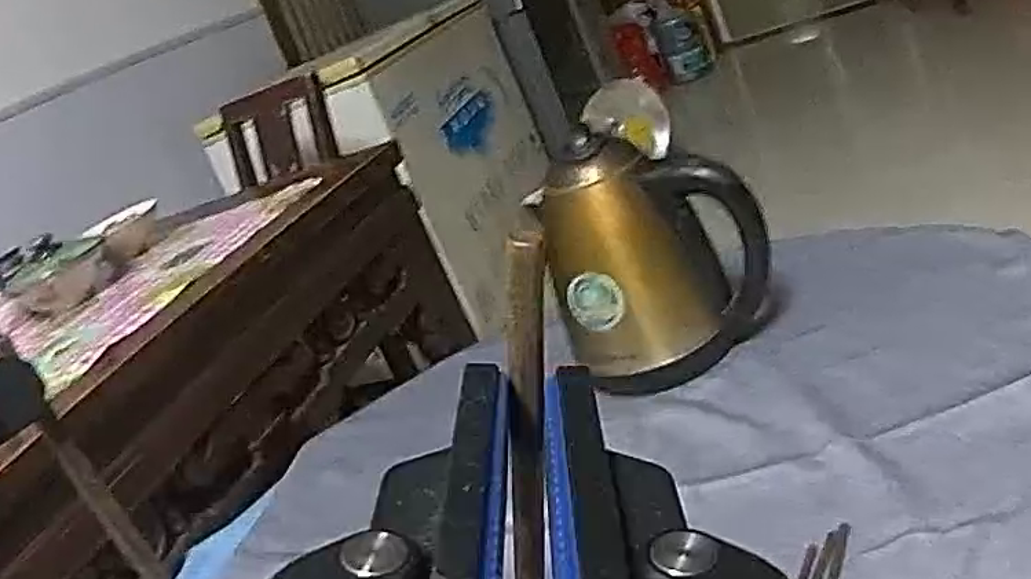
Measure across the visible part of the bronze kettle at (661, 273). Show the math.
Physical size ≈ 19.9 cm
Edges: (640, 153), (681, 383)
Size in the image = √((681 − 640)² + (383 − 153)²) = 234 px
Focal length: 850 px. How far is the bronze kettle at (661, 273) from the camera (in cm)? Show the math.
Distance from the camera = focal length × physical size ÷ size in the image = 850 × 19.9 ÷ 234 = 72.3 cm
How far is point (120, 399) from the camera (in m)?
0.67
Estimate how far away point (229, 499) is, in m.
0.76
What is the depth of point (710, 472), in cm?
57.2
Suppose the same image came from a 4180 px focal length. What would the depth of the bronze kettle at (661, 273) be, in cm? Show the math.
Distance from the camera = focal length × physical size ÷ size in the image = 4180 × 19.9 ÷ 234 = 355.5 cm
